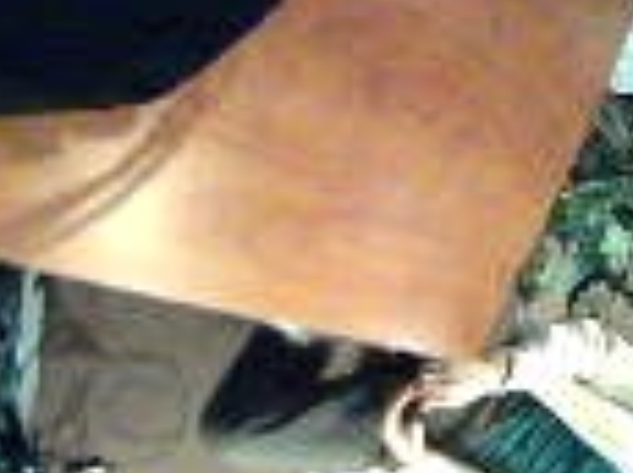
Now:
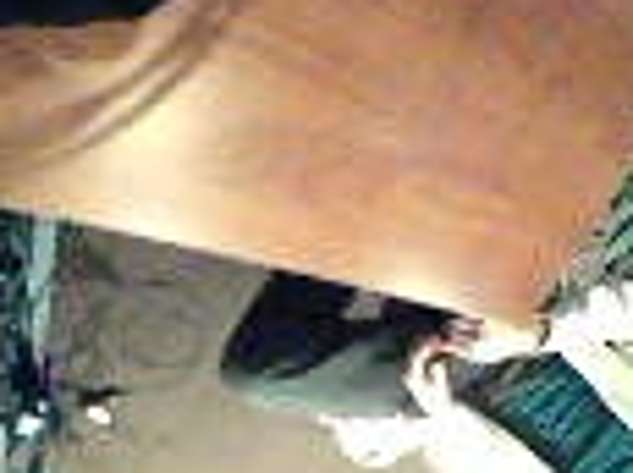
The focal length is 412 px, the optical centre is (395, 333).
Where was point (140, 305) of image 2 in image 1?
[123, 379]
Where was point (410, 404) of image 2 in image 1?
[387, 455]
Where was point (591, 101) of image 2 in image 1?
[502, 149]
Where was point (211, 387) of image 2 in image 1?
[197, 457]
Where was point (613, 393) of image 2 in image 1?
[587, 426]
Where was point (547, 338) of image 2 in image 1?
[511, 374]
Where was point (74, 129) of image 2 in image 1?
[65, 198]
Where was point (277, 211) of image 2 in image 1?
[231, 263]
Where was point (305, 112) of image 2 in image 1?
[248, 179]
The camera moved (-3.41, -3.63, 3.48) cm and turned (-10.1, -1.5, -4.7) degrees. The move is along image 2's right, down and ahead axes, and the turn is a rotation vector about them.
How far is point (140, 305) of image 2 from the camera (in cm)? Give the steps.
Same point in image 1: (123, 379)
Lens distortion: too large to triangulate
Depth by eye: about 100.8 cm
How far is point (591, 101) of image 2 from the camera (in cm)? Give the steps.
Same point in image 1: (502, 149)
Lens distortion: too large to triangulate
Depth by eye: about 29.0 cm
